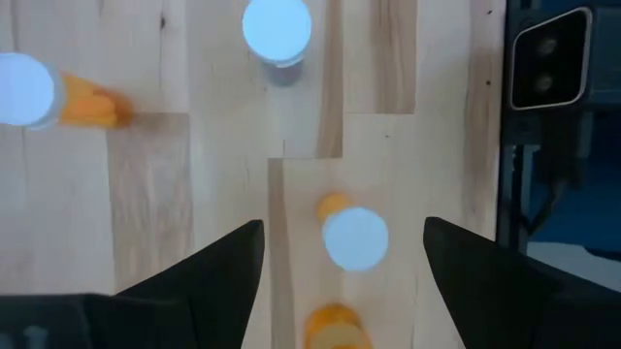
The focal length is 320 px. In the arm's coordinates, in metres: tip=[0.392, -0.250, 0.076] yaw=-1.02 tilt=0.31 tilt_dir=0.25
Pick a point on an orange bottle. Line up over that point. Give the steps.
Orange bottle: at (355, 237)
Where the gripper would land: (336, 224)
Error right in the picture ≈ 0.008 m
Error up in the picture ≈ -0.005 m
Picture right, in the arm's axes = (cos(yaw), sin(yaw)) = (cos(-1.02), sin(-1.02)) = (0.523, -0.852)
Picture up, in the arm's axes = (-sin(yaw), cos(yaw)) = (0.852, 0.523)
Move = error right · picture right + error up · picture up = 0.008 · (0.523, -0.852) + (-0.005) · (0.852, 0.523) = (0.000, -0.009) m
Goal = tip + move = (0.392, -0.250) + (0.000, -0.009) = (0.392, -0.259) m
Distance to move = √(0.000² + (-0.009)²) = 0.009 m
Already lined up (within 0.02 m)? 0.009 < 0.02, so yes
